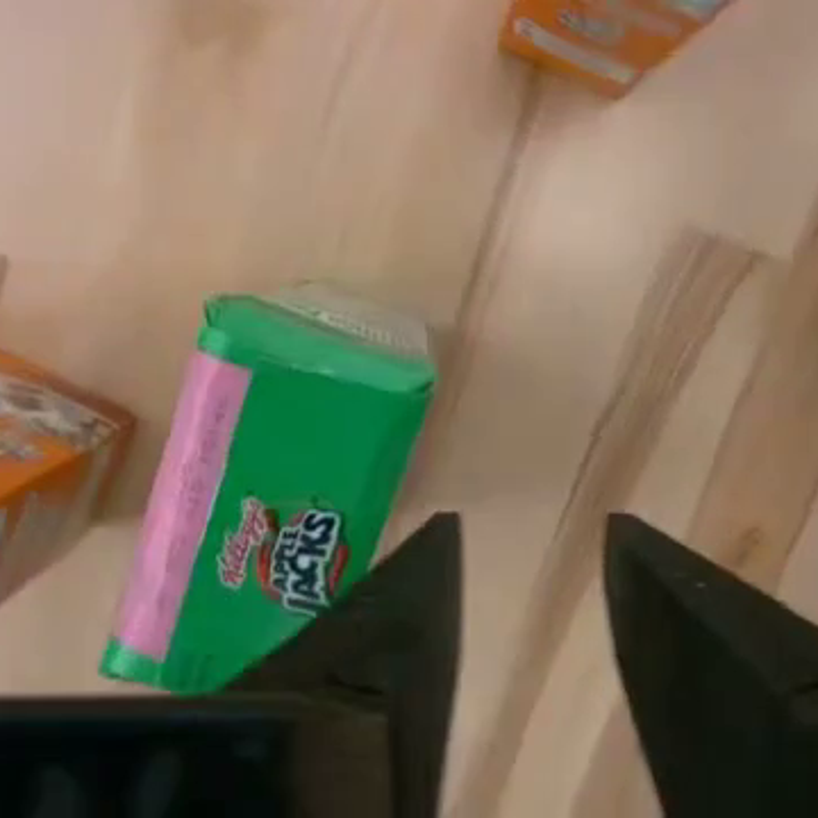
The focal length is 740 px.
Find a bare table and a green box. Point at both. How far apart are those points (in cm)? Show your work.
Bare table: pixel (528, 614), depth ~ 26.3 cm
Green box: pixel (280, 491), depth ~ 12.2 cm
Difference across the image ~ 7.9 cm
Depth difference = 26.3 - 12.2 = 14.1 cm
Distance = sqrt(difference across the image**2 + depth difference**2) = sqrt(7.9**2 + 14.1**2) = 16.2 cm
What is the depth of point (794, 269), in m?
0.24
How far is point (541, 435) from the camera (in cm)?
25.1
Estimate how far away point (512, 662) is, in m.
0.27
